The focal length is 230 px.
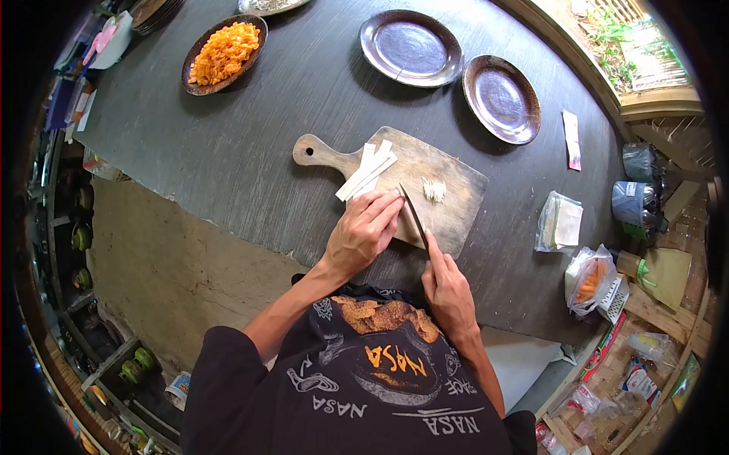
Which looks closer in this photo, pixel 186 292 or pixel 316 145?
pixel 316 145

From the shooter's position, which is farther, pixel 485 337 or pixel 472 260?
pixel 485 337

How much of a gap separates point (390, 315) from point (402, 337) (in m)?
0.05

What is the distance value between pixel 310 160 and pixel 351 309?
0.22 metres

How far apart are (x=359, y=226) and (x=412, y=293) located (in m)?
0.17

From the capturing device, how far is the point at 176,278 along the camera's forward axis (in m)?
1.33

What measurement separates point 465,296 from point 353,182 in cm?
24.4

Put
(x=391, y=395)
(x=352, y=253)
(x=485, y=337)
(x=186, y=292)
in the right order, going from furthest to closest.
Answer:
(x=186, y=292) → (x=485, y=337) → (x=352, y=253) → (x=391, y=395)

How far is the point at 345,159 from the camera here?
1.115ft

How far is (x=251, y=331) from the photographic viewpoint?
0.33 meters

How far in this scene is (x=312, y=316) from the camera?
0.30 meters

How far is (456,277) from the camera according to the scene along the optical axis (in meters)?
0.33

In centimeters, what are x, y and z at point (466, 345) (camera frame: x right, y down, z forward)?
(15.7, 17.3, 31.8)

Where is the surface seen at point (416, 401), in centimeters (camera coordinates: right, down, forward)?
(4.7, 16.0, 18.1)

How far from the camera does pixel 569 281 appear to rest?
17.16 inches

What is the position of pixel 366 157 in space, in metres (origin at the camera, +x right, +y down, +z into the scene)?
(-0.003, -0.120, 0.341)

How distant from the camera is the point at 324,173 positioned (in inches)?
14.11

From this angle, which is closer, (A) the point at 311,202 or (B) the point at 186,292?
(A) the point at 311,202

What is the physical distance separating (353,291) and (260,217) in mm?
200

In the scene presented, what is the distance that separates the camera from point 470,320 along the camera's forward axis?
1.068ft

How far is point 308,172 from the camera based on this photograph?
1.157 feet

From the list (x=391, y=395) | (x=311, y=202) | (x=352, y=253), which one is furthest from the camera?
(x=311, y=202)

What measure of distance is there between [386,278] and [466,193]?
0.20 m
